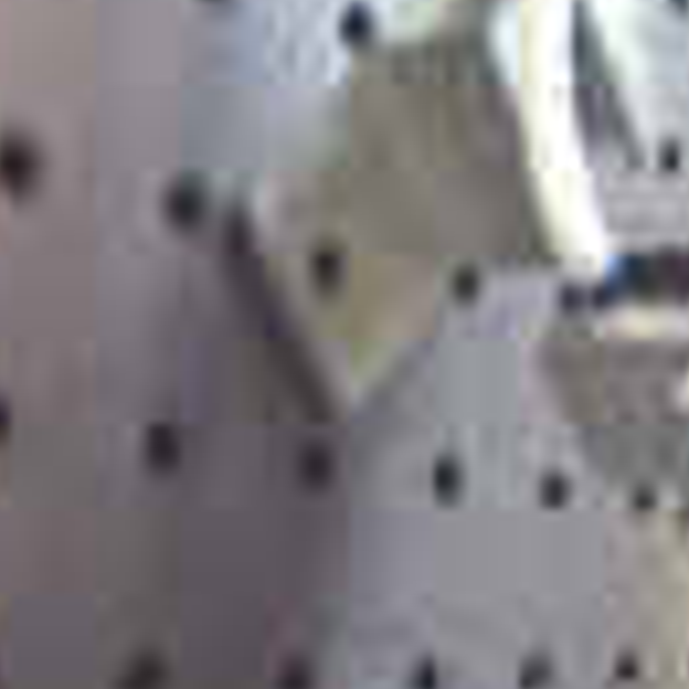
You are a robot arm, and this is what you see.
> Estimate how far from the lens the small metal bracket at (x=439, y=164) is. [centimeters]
16.2 cm.
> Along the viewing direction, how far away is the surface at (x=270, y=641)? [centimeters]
15.7 cm.
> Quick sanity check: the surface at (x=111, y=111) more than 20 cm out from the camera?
No.
